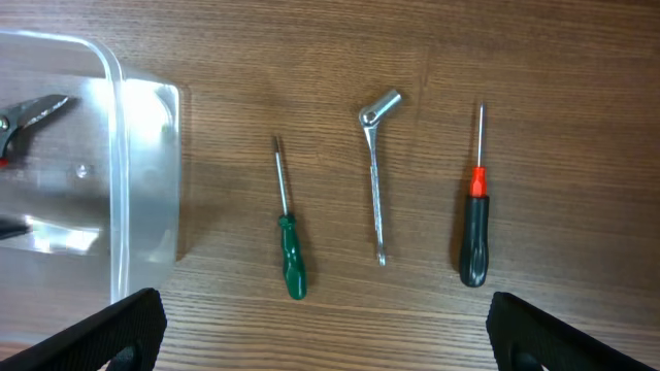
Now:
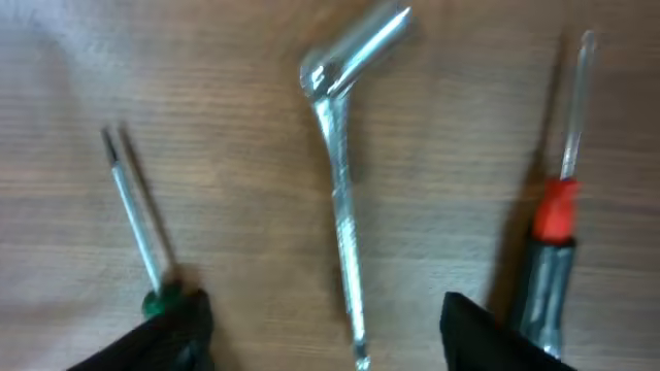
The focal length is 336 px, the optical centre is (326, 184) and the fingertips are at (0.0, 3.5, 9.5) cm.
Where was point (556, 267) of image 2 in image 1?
[480, 209]
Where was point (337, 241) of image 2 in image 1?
[372, 194]
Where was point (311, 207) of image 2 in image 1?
[360, 177]
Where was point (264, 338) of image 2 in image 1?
[330, 249]
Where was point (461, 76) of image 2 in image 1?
[428, 119]
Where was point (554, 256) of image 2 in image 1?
[477, 203]
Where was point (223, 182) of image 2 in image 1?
[320, 163]
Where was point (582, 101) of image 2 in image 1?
[487, 131]
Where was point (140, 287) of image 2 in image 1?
[275, 214]
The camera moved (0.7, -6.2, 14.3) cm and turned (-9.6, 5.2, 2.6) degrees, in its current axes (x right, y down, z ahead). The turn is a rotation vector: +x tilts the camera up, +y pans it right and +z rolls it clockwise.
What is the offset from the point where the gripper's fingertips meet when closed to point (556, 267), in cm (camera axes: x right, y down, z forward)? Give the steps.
Same point in image 1: (480, 209)
Lens distortion: small
With the camera's turn undone = (480, 209) rotated by (9.6, -5.2, -2.6) degrees = (445, 147)
Shift in y = 147 - 267 = -120 px
Pixels from centre = 147 - 184 = -37 px
Depth = (focal length * move down - pixels from centre * move ahead) / shift = (336 * (-6.2) - (-37) * 14.3) / (-120) = (-2083.2 - (-529.1)) / (-120) = -1554.1 / (-120) = 13.0 cm
Right of the camera = (x - centre x) * depth / focal length = (556 - 326) * 13.0 / 336 = 8.9 cm
Down from the camera = (y - centre y) * depth / focal length = (267 - 184) * 13.0 / 336 = 3.2 cm
From the fingertips = (right, down, depth) - fingertips = (8.9, 3.2, 13.0) - (0.0, 3.5, 9.5) = (8.9, -0.3, 3.5) cm
Would the fingertips close on that exact spot? no
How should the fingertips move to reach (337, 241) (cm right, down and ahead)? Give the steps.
Same point in image 1: (372, 194)
Lens distortion: small
With the camera's turn undone = (372, 194) rotated by (9.6, -5.2, -2.6) degrees = (341, 136)
Shift in y = 136 - 241 = -105 px
Pixels from centre = 136 - 184 = -48 px
Depth = (focal length * move down - pixels from centre * move ahead) / shift = (336 * (-6.2) - (-48) * 14.3) / (-105) = (-2083.2 - (-686.4)) / (-105) = -1396.8 / (-105) = 13.3 cm
Right of the camera = (x - centre x) * depth / focal length = (337 - 326) * 13.3 / 336 = 0.4 cm
Down from the camera = (y - centre y) * depth / focal length = (241 - 184) * 13.3 / 336 = 2.3 cm
From the fingertips = (right, down, depth) - fingertips = (0.4, 2.3, 13.3) - (0.0, 3.5, 9.5) = (0.4, -1.2, 3.8) cm
Would the fingertips close on that exact spot? no
